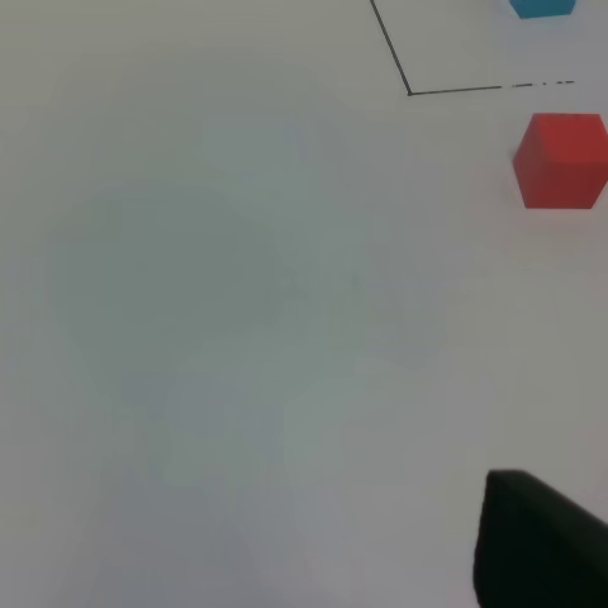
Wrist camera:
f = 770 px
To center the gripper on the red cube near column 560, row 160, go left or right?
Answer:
right
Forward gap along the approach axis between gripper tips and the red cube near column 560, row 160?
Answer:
33 cm
